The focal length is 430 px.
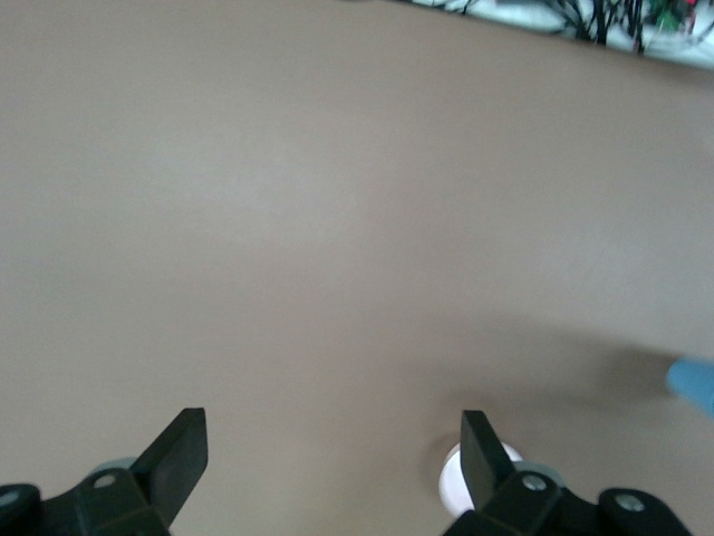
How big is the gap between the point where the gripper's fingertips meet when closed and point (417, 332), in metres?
0.495

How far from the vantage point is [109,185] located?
66.4 cm

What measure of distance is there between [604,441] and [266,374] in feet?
1.701

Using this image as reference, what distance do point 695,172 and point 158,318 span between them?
825 millimetres

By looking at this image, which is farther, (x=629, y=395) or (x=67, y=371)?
(x=67, y=371)

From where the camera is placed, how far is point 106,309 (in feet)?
2.207

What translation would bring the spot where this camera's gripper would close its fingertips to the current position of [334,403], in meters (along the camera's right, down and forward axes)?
(-0.030, 0.137, 0.496)

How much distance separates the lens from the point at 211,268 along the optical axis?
662 millimetres

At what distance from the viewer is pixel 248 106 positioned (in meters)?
0.648

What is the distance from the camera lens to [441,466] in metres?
0.655

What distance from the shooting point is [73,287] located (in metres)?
0.674

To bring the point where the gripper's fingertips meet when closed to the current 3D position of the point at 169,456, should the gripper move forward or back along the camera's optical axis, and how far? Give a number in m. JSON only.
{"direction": "back", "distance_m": 0.042}

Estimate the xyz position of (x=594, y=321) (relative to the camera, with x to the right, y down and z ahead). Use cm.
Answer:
(34.5, 7.1, 63.4)

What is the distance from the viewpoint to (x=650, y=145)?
61.8cm

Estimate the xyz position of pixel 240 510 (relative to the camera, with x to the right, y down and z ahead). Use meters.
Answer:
(-0.189, 0.374, 0.675)

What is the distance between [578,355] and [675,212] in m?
0.249

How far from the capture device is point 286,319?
0.659 meters

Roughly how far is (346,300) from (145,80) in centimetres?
45.4

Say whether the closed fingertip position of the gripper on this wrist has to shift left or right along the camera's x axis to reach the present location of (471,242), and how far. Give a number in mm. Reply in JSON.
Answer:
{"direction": "right", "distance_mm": 174}

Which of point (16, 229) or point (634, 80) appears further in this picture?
point (16, 229)

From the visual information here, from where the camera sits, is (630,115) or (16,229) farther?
(16,229)

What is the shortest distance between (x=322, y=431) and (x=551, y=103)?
594 millimetres

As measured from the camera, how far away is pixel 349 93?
2.095ft

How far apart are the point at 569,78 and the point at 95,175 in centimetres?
72.6

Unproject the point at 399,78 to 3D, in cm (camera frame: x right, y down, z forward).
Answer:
(5.8, -28.5, 63.3)
